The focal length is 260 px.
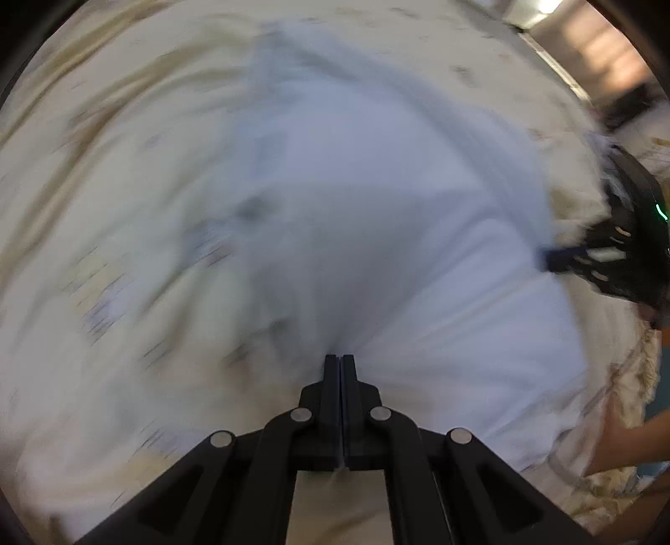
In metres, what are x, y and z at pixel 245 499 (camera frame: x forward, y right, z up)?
(0.048, -0.024, -0.055)

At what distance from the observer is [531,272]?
13.7 cm

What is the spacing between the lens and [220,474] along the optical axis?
0.059 m

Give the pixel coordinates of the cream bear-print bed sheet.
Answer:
(84, 209)

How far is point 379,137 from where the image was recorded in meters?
0.144

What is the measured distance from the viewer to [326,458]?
0.072 metres

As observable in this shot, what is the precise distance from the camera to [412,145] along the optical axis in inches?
5.76

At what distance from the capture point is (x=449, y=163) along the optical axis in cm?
14.7

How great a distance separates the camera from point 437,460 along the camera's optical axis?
71 millimetres

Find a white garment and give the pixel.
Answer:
(377, 201)

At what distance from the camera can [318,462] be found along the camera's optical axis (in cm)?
7.3

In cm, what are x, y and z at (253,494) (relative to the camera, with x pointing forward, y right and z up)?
(5.1, -2.2, -5.4)
